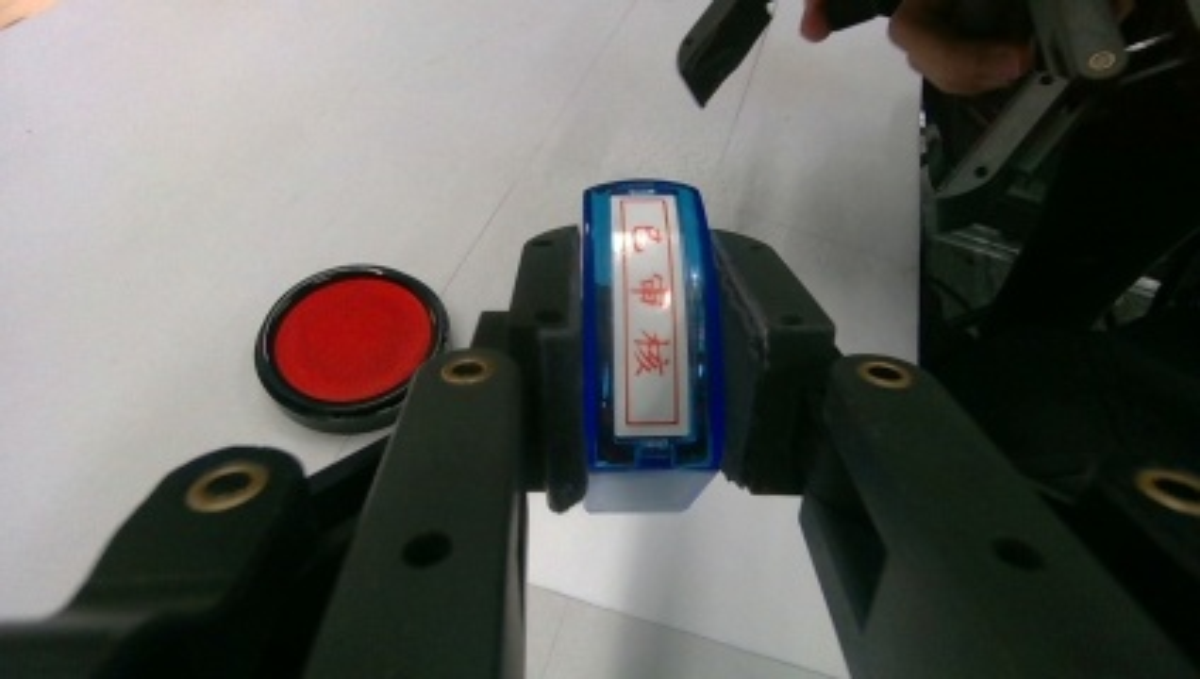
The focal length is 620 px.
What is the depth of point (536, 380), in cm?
8.8
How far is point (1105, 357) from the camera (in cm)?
28.2
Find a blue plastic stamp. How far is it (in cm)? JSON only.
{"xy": [652, 292], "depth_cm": 10.1}
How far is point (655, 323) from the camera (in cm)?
10.0
